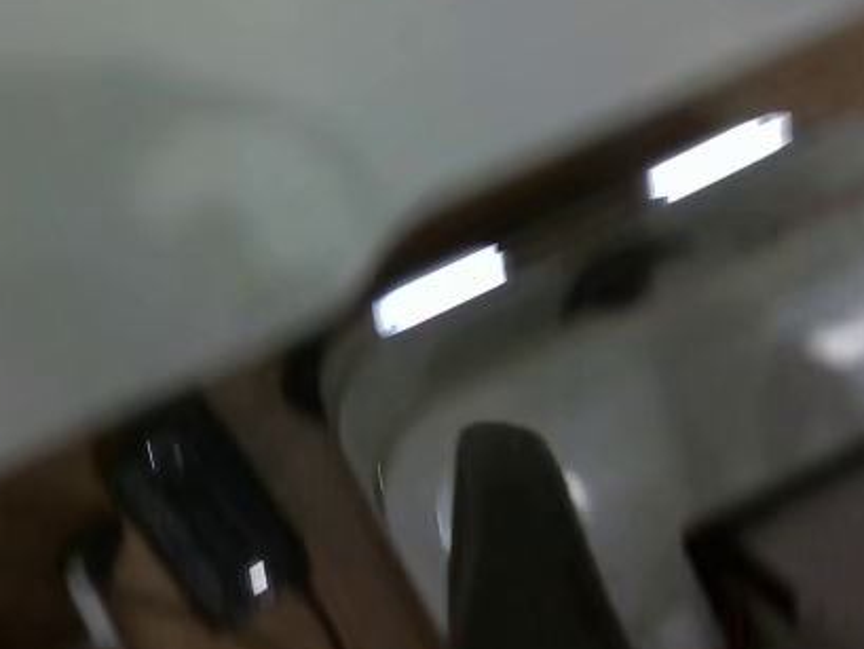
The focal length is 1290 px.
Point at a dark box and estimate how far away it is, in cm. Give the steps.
Pixel: (205, 512)
Edge pixels: (158, 555), (260, 480)
Size in the image = √((260 − 158)² + (555 − 480)²) = 127 px
Physical size ≈ 12.8 cm
Distance from the camera = focal length × physical size ÷ size in the image = 1290 × 12.8 ÷ 127 = 130.0 cm
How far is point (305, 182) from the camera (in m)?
0.48
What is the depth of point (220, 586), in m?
1.32
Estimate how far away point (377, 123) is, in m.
0.48
